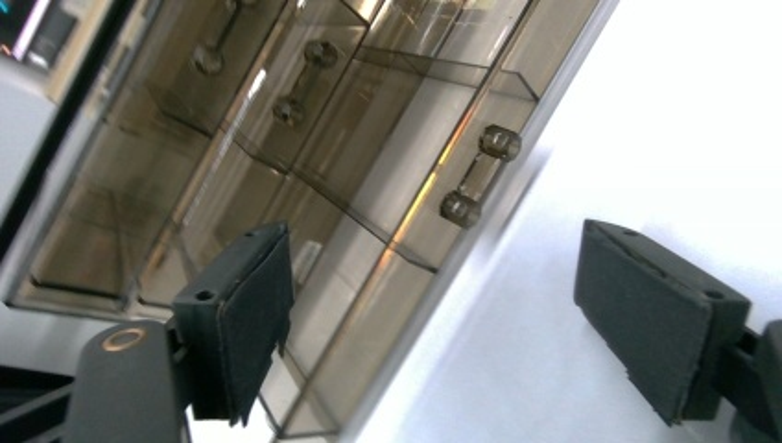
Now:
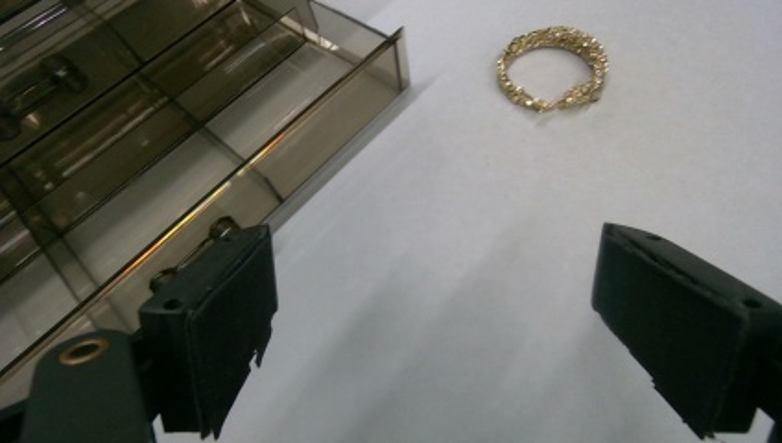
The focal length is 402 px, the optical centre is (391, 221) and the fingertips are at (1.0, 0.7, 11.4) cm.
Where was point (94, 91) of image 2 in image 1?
[343, 63]
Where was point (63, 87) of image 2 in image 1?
[325, 62]
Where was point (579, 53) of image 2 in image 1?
out of view
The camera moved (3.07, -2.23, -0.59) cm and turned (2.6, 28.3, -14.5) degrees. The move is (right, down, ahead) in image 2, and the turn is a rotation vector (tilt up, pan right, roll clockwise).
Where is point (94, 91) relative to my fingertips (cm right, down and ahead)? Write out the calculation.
Same point in image 1: (343, 63)
Lens distortion: small
With the camera's turn undone = (343, 63) rotated by (-2.6, -28.3, 14.5) degrees = (165, 22)
Shift in x = 165 - 94 = 71 px
Pixels from centre = 165 - 391 = -226 px
Depth = (focal length * move right - pixels from centre * move ahead) / shift = (402 * 3.07 - (-226) * (-0.59)) / 71 = (1234.14 - 133.34) / 71 = 1100.8 / 71 = 15.5 cm
Right of the camera: about -11.6 cm
Down from the camera: about -5.1 cm
Offset = (right, down, depth) - fingertips = (-11.6, -5.1, 15.5) - (1.0, 0.7, 11.4) = (-12.6, -5.8, 4.1) cm
If I closed now, would that point be between the fingertips? no
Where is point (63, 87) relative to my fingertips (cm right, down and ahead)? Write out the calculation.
Same point in image 1: (325, 62)
Lens distortion: small
With the camera's turn undone = (325, 62) rotated by (-2.6, -28.3, 14.5) degrees = (142, 11)
Shift in x = 142 - 63 = 79 px
Pixels from centre = 142 - 391 = -249 px
Depth = (focal length * move right - pixels from centre * move ahead) / shift = (402 * 3.07 - (-249) * (-0.59)) / 79 = (1234.14 - 146.91) / 79 = 1087.23 / 79 = 13.8 cm
Right of the camera = (x - centre x) * depth / focal length = (63 - 391) * 13.8 / 402 = -11.3 cm
Down from the camera = (y - centre y) * depth / focal length = (87 - 221) * 13.8 / 402 = -4.6 cm
Offset = (right, down, depth) - fingertips = (-11.3, -4.6, 13.8) - (1.0, 0.7, 11.4) = (-12.3, -5.3, 2.4) cm
If I closed now, would that point be between the fingertips? no
